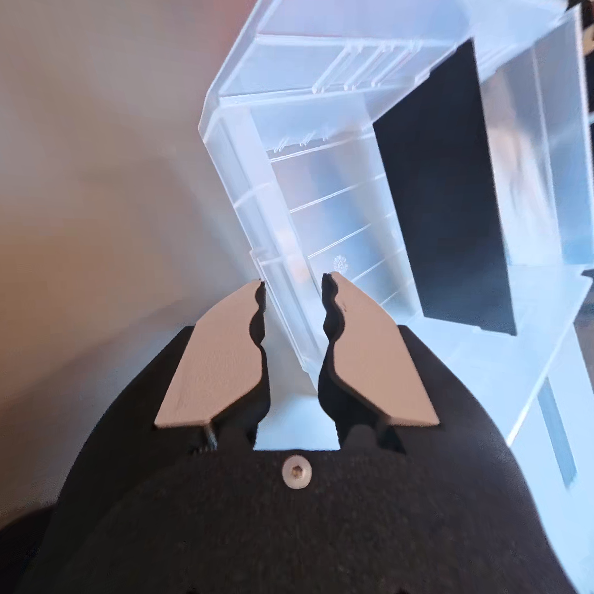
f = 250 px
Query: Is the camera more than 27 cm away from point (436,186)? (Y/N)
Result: N
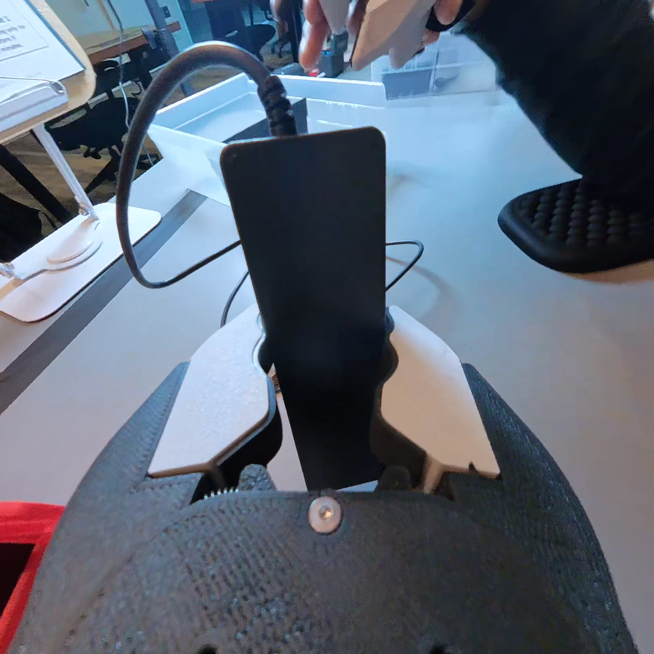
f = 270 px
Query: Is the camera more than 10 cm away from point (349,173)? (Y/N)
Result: N
